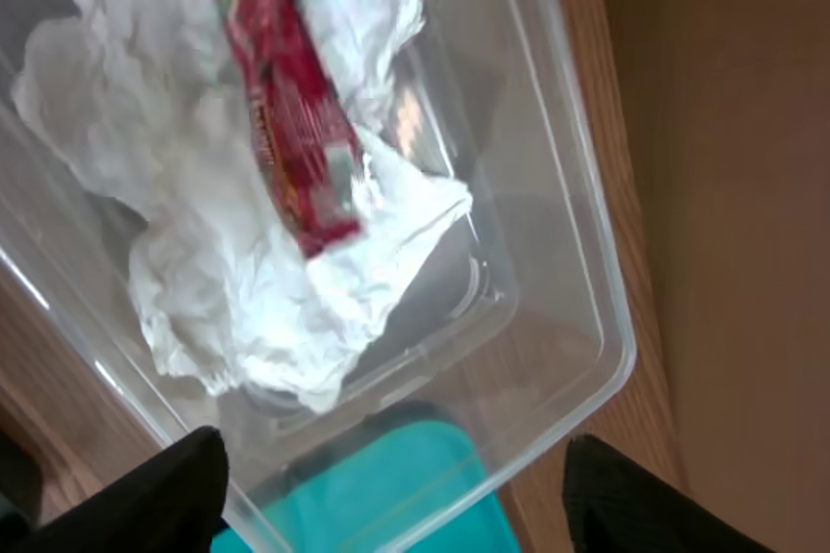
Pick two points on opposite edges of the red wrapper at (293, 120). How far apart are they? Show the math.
Real size ≈ 4.1 cm
Endpoints: (253, 137), (340, 102)
Apparent size = √((340 - 253)² + (137 - 102)²) = 94 px
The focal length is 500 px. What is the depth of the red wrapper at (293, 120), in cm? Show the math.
Depth = focal length · real size / apparent size = 500 · 4.1 / 94 = 21.8 cm
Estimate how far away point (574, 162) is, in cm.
20.3
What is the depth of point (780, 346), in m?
0.304
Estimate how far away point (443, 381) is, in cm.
31.8
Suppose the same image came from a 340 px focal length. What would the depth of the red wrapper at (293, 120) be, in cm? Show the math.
Depth = focal length · real size / apparent size = 340 · 4.1 / 94 = 14.8 cm
